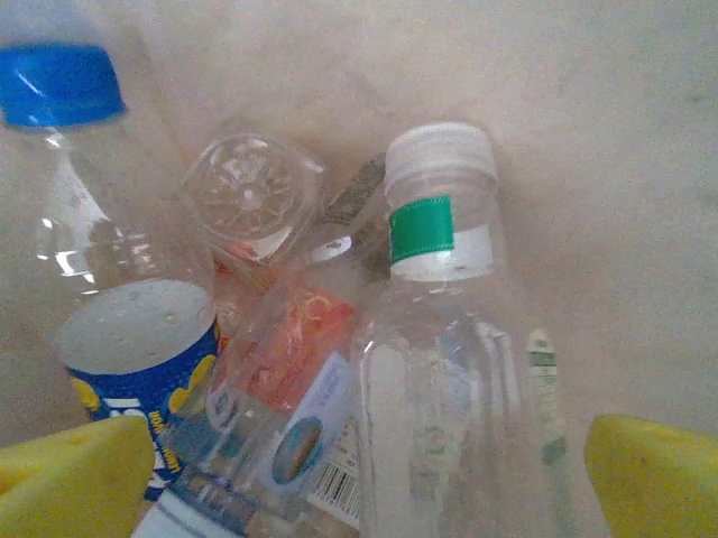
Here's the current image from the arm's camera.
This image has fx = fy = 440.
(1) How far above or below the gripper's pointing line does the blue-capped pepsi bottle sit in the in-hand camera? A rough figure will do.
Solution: up: 0.02m
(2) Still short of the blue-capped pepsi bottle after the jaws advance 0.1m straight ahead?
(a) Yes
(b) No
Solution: b
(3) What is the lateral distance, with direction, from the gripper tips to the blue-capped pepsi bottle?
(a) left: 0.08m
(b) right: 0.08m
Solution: a
